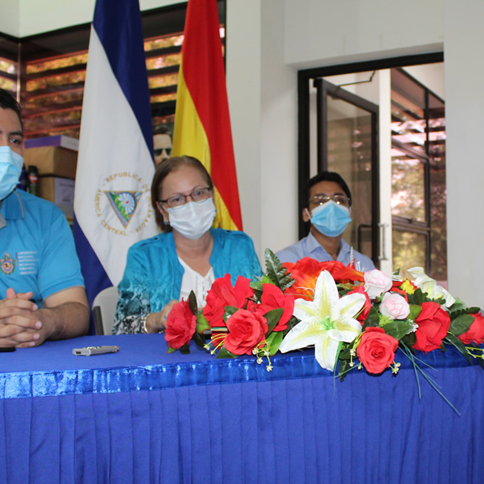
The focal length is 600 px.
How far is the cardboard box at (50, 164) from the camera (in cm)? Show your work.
Endpoints: (23, 156), (77, 163)
True size ~ 35.5 cm
Apparent size = sqrt((77 - 23)**2 + (163 - 156)**2) = 54 px
Depth = focal length * true size / apparent size = 600 * 35.5 / 54 = 394.4 cm
